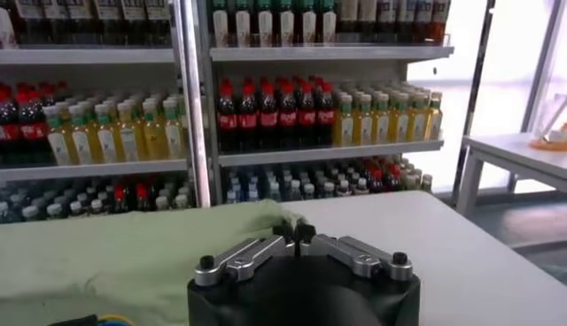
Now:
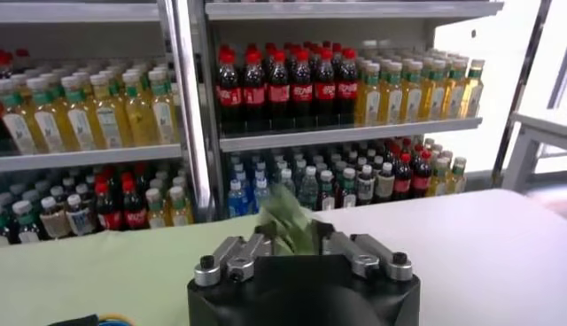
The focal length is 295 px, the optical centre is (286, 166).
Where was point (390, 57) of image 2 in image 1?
[364, 89]
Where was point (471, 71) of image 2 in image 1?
[432, 101]
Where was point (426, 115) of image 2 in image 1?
[394, 138]
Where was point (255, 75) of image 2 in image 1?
[249, 104]
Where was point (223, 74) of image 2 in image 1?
[223, 103]
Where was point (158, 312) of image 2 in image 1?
[169, 251]
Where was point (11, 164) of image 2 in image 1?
[49, 173]
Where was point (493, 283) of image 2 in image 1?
[380, 241]
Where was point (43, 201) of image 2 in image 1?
[72, 204]
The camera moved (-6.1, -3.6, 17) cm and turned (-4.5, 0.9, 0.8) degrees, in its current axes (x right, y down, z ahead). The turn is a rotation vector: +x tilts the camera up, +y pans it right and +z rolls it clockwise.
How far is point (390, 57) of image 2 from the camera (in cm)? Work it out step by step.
In image 1: (364, 89)
Lens distortion: small
With the camera's turn undone = (364, 89) rotated by (4.5, -0.9, -0.8) degrees = (360, 63)
Disparity in x = 360 - 390 = -30 px
Pixels from centre = 360 - 286 = 74 px
Depth = (focal length · move right - pixels from centre · move ahead) / disparity = (295 · (-6.1) - 74 · 17) / (-30) = (-1799.5 - 1258) / (-30) = -3057.5 / (-30) = 101.9 cm
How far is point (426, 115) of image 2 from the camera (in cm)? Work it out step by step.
In image 1: (394, 138)
Lens distortion: small
With the camera's turn undone = (394, 138) rotated by (4.5, -0.9, -0.8) degrees = (389, 113)
Disparity in x = 389 - 426 = -37 px
Pixels from centre = 389 - 286 = 103 px
Depth = (focal length · move right - pixels from centre · move ahead) / disparity = (295 · (-6.1) - 103 · 17) / (-37) = (-1799.5 - 1751) / (-37) = -3550.5 / (-37) = 96.0 cm
